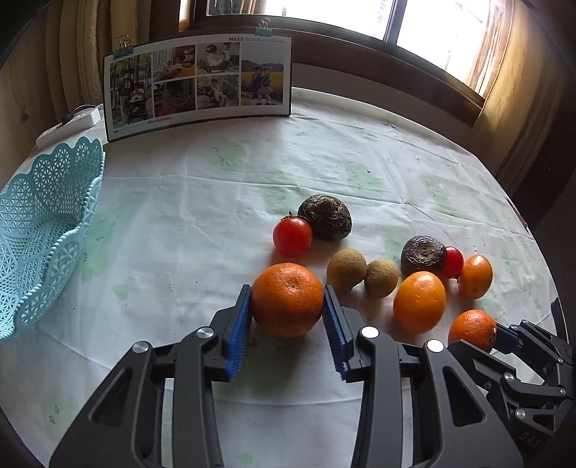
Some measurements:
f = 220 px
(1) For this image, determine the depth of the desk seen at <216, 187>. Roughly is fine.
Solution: 188 millimeters
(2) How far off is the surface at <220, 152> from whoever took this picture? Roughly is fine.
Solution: 226 millimeters
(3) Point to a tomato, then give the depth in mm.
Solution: <292, 236>, 143 millimeters
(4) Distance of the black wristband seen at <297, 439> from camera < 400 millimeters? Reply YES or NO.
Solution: no black wristband in view
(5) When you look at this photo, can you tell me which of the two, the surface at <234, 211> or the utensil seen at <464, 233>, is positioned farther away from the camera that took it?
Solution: not found
